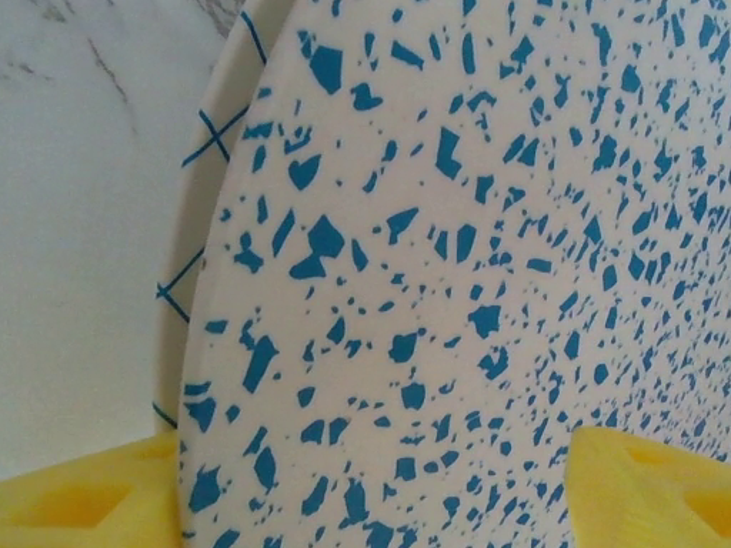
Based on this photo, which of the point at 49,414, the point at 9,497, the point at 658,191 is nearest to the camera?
the point at 9,497

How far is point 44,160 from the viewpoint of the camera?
8.1 centimetres

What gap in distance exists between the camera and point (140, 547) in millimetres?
64

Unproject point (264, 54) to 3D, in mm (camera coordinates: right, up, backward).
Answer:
(-14, 31, -79)

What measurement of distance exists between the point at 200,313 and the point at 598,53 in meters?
0.089

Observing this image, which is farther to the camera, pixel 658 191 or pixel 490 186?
pixel 658 191

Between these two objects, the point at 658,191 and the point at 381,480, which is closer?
the point at 381,480

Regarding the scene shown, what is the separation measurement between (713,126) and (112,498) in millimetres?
153

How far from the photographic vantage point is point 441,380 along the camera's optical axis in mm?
107

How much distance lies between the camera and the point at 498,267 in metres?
0.108

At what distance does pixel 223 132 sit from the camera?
79mm

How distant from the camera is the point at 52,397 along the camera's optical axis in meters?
0.091

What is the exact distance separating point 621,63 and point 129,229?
0.099m

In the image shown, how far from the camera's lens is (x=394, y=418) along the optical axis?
0.102 m

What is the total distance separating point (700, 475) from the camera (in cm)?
7.0

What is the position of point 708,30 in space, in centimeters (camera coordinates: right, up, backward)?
(8.0, 5.7, -12.5)

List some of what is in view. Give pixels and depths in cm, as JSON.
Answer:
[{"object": "white grid-lined plate", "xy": [214, 140], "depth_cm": 7.9}, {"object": "speckled plate", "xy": [514, 297], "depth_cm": 11.3}]
